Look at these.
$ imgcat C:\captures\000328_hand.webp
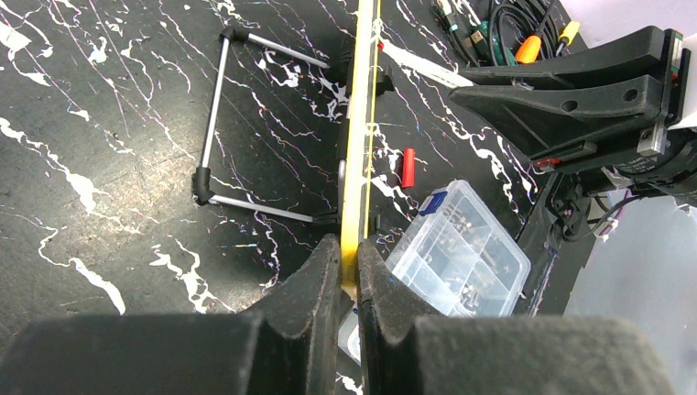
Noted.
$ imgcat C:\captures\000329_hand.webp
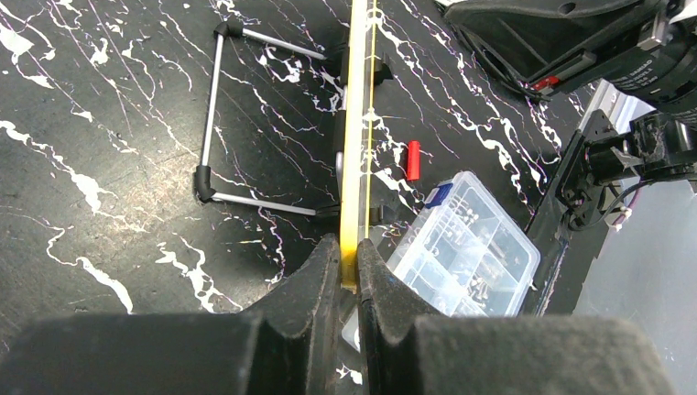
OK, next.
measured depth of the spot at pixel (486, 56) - 49.5 cm
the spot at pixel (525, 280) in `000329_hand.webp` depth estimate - 40.0 cm
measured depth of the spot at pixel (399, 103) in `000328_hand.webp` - 42.8 cm
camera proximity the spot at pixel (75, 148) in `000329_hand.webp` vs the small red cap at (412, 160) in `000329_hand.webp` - The spot at pixel (75, 148) in `000329_hand.webp`
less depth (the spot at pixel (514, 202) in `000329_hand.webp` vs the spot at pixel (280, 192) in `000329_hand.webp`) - The spot at pixel (280, 192) in `000329_hand.webp`
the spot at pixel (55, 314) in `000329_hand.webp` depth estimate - 24.9 cm
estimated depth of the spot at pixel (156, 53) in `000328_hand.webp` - 30.5 cm
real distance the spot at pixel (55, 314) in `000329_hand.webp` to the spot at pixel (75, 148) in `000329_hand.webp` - 11.0 cm
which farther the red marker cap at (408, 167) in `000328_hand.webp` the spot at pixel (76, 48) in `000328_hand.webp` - The red marker cap at (408, 167) in `000328_hand.webp`
